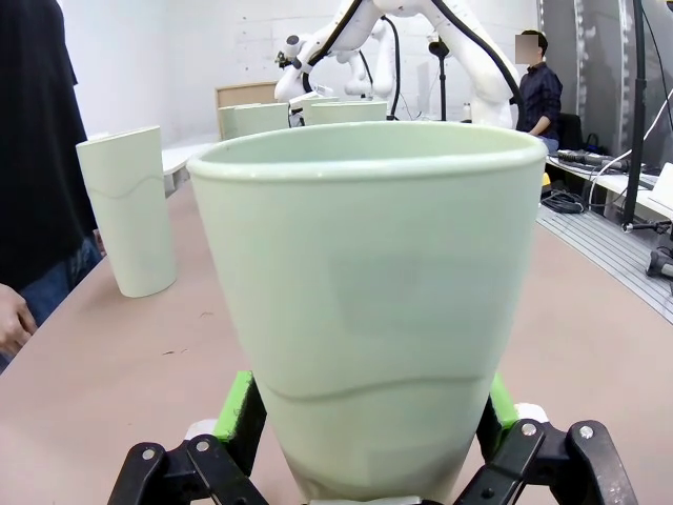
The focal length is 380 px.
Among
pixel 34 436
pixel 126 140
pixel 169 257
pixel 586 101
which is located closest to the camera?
pixel 34 436

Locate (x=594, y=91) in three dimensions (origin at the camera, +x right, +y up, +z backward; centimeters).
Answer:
(246.5, 179.0, -287.5)

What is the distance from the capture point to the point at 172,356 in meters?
0.266

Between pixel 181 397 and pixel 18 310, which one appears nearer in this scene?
pixel 181 397

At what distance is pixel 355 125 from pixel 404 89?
3271mm

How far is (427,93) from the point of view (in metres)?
3.017

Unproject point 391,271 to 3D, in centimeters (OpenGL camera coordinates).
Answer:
(0.8, 0.0, -6.2)

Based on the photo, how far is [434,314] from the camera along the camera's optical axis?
6.7 cm

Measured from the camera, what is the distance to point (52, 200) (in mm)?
495

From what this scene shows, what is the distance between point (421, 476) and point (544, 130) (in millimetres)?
2873

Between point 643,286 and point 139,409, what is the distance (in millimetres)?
798

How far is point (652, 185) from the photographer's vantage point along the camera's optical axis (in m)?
0.830

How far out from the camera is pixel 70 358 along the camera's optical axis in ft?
0.851

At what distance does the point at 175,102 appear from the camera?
120.17 inches

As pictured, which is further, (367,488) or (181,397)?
(181,397)

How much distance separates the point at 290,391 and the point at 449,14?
100.1cm

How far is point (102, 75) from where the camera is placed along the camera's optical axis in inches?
66.88

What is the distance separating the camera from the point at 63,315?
322 millimetres

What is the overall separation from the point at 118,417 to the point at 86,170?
22.2 cm

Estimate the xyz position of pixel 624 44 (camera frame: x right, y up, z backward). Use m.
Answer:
(2.534, 2.066, -2.308)

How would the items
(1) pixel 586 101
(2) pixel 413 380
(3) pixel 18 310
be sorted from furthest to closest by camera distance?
(1) pixel 586 101
(3) pixel 18 310
(2) pixel 413 380

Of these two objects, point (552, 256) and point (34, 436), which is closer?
point (34, 436)

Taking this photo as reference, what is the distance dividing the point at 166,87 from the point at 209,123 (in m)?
0.566
